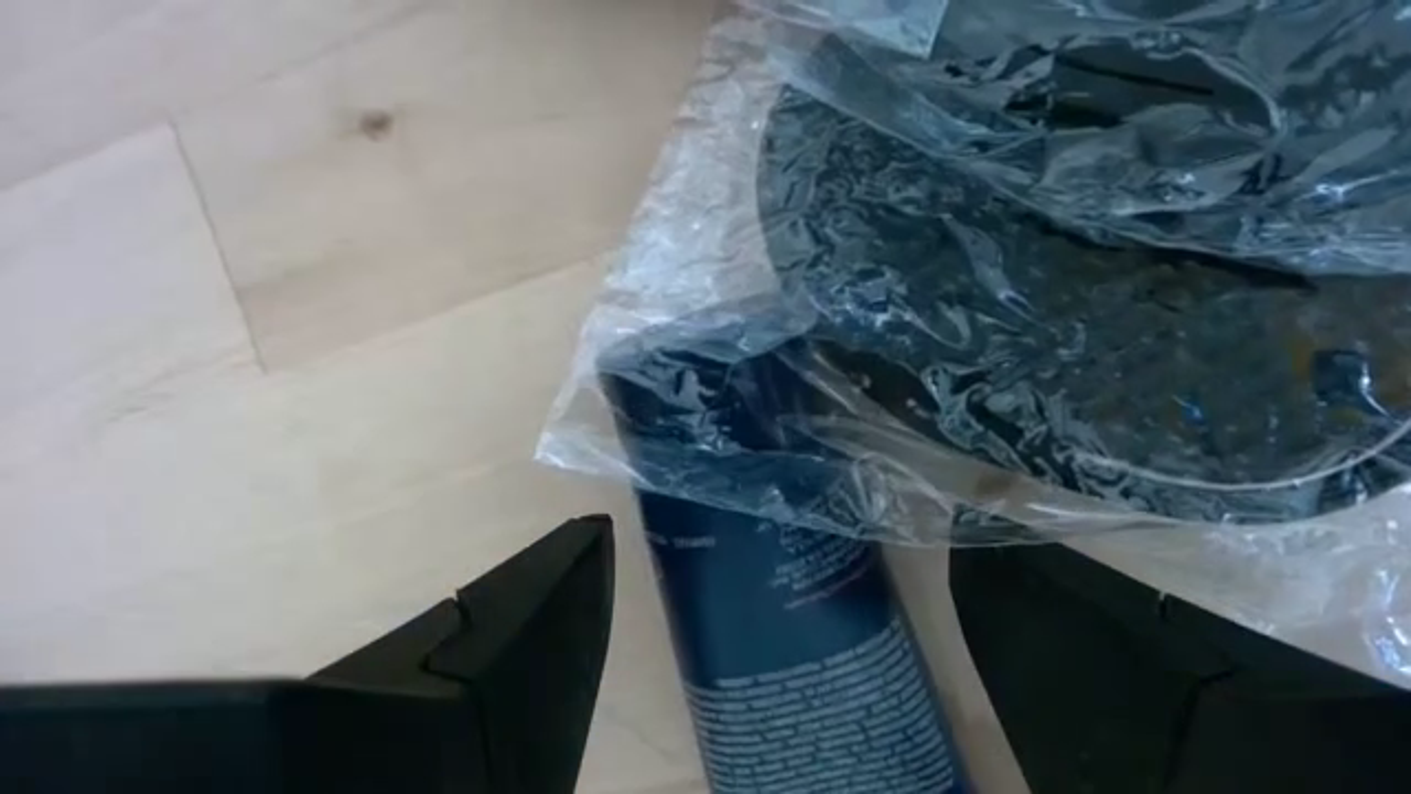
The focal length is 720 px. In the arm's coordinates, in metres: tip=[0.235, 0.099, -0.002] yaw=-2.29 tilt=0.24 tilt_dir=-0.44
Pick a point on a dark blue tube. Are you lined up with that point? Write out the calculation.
Dark blue tube: pixel (770, 618)
Where the gripper would land: (777, 529)
Offset right in the picture ≈ -0.001 m
Offset up in the picture ≈ -0.008 m
Picture right, in the arm's axes = (cos(yaw), sin(yaw)) = (cos(-2.29), sin(-2.29)) = (-0.659, -0.752)
Picture up, in the arm's axes = (-sin(yaw), cos(yaw)) = (0.752, -0.659)
Move = offset right × picture right + offset up × picture up = -0.001 × (-0.659, -0.752) + (-0.008) × (0.752, -0.659) = (-0.005, 0.006) m
Goal = tip + move = (0.235, 0.099) + (-0.005, 0.006) = (0.230, 0.105) m
Distance to move = √((-0.005)² + 0.006²) = 0.008 m
Lined up (within 0.02 m)? 0.008 < 0.02, so yes
